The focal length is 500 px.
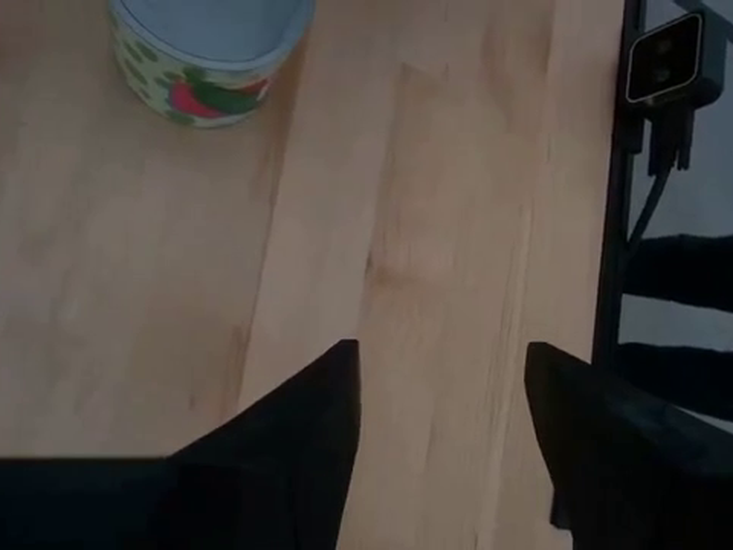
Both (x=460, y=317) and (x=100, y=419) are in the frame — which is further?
(x=460, y=317)

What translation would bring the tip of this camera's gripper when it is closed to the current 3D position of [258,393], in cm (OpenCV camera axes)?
(-6.4, 3.0, 10.4)

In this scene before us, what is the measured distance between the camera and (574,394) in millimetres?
79

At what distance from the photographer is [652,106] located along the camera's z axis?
27.9cm

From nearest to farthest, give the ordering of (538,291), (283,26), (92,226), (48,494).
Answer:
(48,494), (283,26), (92,226), (538,291)

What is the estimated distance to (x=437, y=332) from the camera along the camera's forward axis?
0.808ft

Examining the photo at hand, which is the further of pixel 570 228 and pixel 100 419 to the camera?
pixel 570 228

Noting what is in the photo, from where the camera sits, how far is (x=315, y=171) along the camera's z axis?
227 millimetres

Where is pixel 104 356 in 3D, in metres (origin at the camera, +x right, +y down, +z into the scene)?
(-0.098, 0.031, 0.192)

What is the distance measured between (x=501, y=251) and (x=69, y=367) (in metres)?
0.202

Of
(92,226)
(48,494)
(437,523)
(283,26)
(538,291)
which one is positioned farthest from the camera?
(538,291)

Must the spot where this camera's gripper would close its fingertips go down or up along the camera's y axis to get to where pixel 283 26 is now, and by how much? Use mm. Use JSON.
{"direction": "up", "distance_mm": 105}

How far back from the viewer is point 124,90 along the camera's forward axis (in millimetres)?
200

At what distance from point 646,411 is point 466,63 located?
0.234 metres

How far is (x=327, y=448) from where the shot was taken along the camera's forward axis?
0.075 m

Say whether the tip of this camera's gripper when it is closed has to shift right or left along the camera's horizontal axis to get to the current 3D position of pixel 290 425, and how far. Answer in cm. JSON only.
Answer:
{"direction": "left", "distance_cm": 2.9}

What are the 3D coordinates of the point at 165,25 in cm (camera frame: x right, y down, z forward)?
(-6.1, -7.7, 15.7)

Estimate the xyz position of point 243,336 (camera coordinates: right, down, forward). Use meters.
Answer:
(-0.051, 0.026, 0.211)

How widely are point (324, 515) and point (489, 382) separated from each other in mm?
196

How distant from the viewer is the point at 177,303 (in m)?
0.202

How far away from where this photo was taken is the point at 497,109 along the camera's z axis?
0.877 ft

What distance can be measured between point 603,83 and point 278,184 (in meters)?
0.220

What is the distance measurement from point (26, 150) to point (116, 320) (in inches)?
2.68

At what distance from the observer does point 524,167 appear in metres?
0.273

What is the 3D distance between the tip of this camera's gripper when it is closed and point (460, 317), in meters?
0.146

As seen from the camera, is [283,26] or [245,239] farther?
[245,239]

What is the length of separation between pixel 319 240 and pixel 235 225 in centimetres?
3.7
